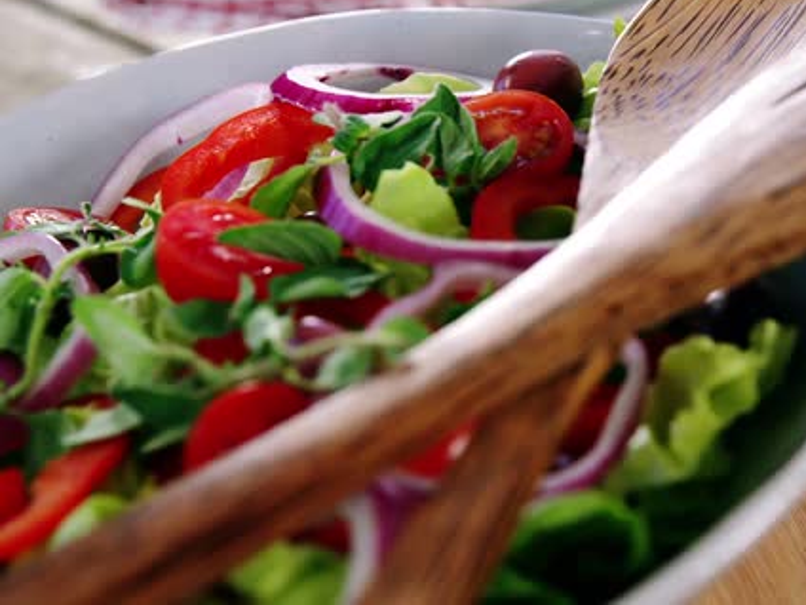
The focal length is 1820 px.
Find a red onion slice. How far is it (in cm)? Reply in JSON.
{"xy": [597, 451], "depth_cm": 40.9}
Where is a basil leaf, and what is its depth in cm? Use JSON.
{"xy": [287, 240], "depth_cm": 45.4}
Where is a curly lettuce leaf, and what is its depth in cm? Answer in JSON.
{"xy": [700, 406], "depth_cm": 40.8}
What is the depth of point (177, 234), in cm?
45.7
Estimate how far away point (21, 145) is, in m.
0.566
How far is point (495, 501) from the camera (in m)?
0.357
